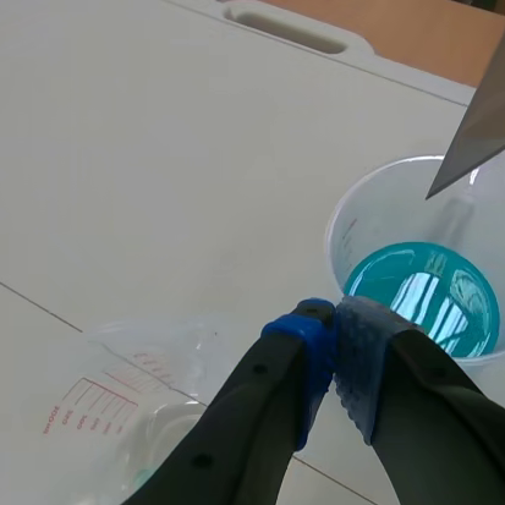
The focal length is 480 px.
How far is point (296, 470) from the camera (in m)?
0.238
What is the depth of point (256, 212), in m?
0.301
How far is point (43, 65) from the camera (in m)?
0.366
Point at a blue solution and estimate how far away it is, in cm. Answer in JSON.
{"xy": [422, 280], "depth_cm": 24.9}
